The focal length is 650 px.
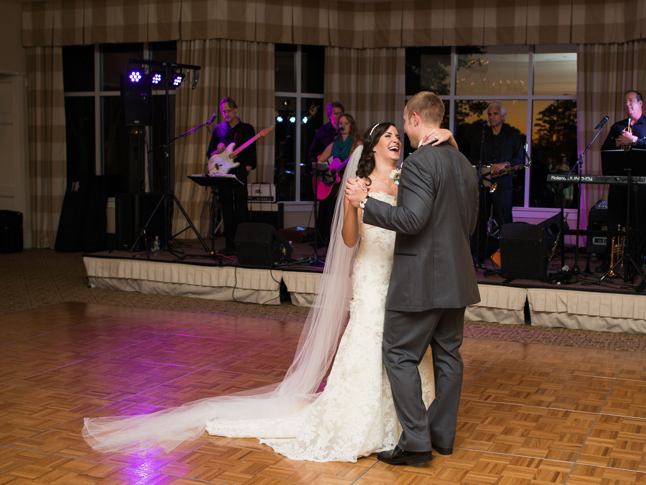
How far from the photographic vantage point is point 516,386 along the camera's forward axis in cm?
397

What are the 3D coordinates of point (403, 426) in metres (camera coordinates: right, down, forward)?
(0.34, 0.79, 2.79)

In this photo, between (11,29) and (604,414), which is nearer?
(604,414)

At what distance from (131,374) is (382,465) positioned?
202 centimetres

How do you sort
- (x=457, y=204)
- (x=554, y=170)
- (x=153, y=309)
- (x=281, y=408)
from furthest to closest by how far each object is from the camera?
(x=554, y=170)
(x=153, y=309)
(x=281, y=408)
(x=457, y=204)

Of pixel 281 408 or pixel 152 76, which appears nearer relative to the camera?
pixel 281 408

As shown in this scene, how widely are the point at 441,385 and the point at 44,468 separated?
1.75 metres

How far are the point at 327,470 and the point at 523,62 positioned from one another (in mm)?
8073

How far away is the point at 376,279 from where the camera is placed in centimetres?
296

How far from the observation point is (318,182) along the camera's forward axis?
22.6 feet

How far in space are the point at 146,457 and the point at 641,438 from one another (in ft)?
7.75

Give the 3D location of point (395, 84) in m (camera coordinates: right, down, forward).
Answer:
(1.07, -2.32, 9.57)

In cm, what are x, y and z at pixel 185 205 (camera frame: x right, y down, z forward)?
(-197, -53, 939)

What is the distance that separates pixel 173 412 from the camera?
11.1ft

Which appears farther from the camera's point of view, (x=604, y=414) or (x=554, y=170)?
(x=554, y=170)

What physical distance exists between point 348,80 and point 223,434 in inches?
289

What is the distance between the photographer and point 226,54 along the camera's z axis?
9221mm

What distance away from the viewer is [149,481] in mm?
2695

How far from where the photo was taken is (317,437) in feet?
9.67

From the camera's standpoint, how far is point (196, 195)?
30.7ft

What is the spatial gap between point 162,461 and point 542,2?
8079 millimetres

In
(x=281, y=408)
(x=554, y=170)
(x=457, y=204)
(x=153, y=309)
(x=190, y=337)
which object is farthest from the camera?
(x=554, y=170)

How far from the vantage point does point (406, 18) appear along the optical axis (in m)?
9.39
